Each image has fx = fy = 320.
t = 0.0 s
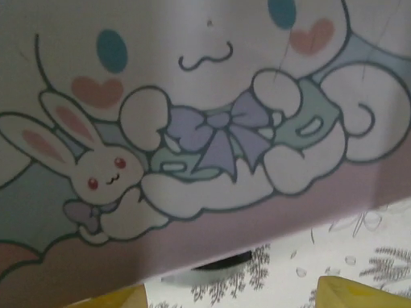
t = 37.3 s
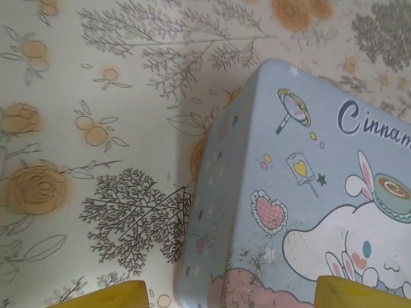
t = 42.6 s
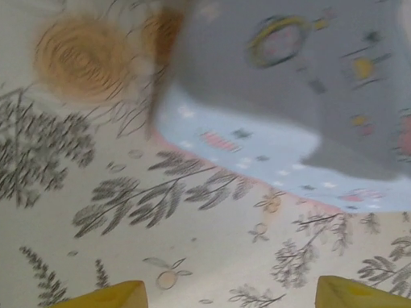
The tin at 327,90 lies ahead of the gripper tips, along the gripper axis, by 2.4 centimeters.
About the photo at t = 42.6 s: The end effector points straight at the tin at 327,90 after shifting 2.8 centimeters right and 5.5 centimeters up.
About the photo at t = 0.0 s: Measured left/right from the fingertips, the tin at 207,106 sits 0.5 centimeters left.
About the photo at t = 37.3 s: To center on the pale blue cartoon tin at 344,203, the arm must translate right.
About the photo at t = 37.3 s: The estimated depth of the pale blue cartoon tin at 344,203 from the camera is 15.0 centimeters.
